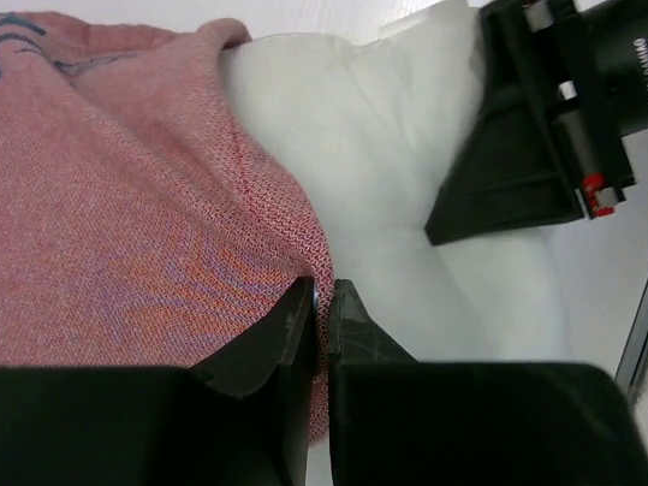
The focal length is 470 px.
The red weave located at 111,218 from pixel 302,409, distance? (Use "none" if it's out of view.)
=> 0.119 m
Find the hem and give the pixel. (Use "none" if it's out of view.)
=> 320,297
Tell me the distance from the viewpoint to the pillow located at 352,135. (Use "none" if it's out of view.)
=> 0.193 m
